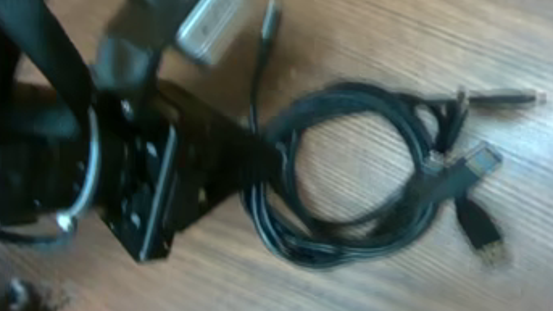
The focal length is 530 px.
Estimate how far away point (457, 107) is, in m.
0.301
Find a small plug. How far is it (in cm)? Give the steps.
Pixel: (478, 224)
Opposite edges: (462, 195), (499, 264)
Span in pixels = √((499 - 462)² + (264 - 195)²) = 78 px
Real span ≈ 4.2 cm
Depth = focal length · real span / span in pixels = 530 · 4.2 / 78 = 28.5 cm
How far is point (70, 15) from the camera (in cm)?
40.1
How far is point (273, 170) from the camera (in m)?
0.315
